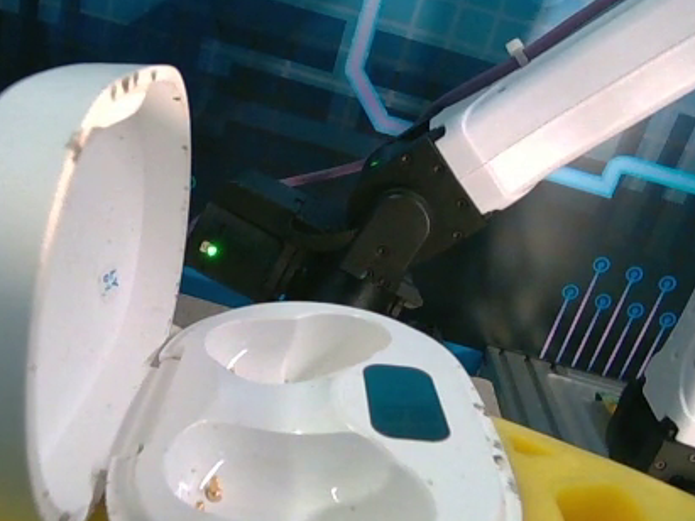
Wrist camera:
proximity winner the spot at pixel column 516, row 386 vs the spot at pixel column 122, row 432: The spot at pixel column 122, row 432.
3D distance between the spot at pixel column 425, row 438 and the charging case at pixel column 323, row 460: 0.5 in.
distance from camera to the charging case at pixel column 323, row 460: 2.8 in.
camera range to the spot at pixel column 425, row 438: 2.9 in.
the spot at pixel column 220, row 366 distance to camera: 3.3 in.
